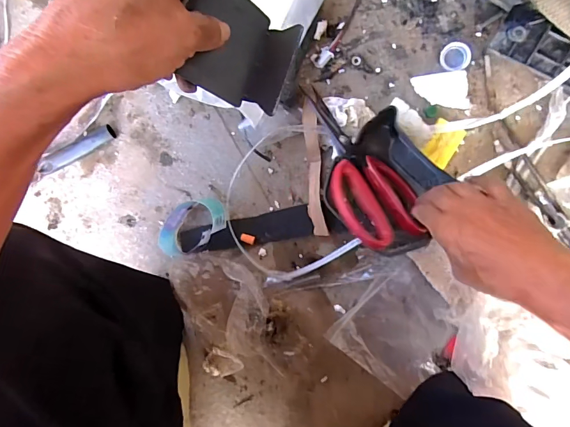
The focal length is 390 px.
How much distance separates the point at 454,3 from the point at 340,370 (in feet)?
1.533

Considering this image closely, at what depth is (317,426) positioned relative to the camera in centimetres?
52.1

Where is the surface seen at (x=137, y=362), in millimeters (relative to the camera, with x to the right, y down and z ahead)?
(-124, 124, 328)

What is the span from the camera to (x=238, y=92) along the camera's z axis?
10.78 inches

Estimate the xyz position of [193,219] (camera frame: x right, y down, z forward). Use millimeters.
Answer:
(-121, 8, 509)

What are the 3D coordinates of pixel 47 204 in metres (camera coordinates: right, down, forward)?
(-0.329, -0.013, 0.525)

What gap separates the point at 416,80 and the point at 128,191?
0.388m

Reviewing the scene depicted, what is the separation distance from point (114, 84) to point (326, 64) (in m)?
0.342

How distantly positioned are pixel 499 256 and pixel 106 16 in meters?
0.297

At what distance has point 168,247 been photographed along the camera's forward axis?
0.492m

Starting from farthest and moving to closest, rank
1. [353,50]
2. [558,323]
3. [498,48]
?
[353,50], [498,48], [558,323]

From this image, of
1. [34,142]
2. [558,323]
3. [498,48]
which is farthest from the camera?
[498,48]

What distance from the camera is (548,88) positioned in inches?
15.83

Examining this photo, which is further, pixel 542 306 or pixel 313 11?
pixel 313 11

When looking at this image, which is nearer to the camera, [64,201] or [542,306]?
[542,306]

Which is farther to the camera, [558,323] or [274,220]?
[274,220]

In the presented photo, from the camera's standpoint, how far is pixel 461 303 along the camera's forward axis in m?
0.451

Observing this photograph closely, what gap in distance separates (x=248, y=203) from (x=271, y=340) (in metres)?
0.171

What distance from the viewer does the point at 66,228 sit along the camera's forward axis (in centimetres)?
52.7

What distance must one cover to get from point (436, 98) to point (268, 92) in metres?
0.276

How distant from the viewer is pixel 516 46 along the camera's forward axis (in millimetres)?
416

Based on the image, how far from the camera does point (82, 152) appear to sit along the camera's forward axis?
505 mm

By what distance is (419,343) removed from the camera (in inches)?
19.38
